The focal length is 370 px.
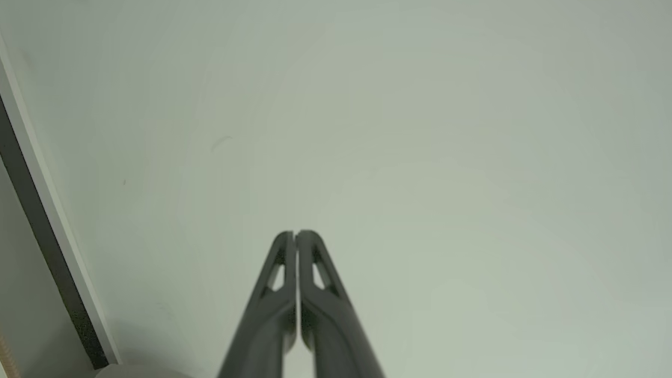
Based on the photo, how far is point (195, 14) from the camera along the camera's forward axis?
0.48m

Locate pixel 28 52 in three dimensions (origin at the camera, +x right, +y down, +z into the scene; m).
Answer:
(-0.440, -0.199, 0.474)

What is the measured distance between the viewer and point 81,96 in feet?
1.67

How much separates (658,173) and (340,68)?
0.54 metres

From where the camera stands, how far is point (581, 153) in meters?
0.61

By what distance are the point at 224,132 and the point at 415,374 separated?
672 millimetres

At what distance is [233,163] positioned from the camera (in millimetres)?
573

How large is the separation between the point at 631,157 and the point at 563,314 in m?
0.33

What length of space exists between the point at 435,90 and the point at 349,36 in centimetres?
14.5

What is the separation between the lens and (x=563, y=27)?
0.53m

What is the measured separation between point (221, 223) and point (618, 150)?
0.65 m

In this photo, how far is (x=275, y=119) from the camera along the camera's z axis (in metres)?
0.55

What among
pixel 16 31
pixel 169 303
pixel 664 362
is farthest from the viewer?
pixel 664 362

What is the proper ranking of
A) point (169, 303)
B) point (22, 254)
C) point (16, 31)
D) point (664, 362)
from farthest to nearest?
point (664, 362)
point (169, 303)
point (22, 254)
point (16, 31)

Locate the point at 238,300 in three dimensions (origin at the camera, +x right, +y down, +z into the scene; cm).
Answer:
(-19.2, 22.2, 69.5)

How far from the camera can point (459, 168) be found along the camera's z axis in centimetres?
60.9

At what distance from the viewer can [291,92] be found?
0.53 meters

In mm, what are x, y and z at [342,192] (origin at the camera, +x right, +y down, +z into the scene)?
(10, 7, 612)

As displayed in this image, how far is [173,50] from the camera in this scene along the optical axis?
49.4 centimetres

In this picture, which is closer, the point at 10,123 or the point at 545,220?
the point at 10,123

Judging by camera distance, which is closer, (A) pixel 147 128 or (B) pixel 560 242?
(A) pixel 147 128

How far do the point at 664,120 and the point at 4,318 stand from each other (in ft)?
3.57

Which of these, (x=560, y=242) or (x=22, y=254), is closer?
(x=22, y=254)
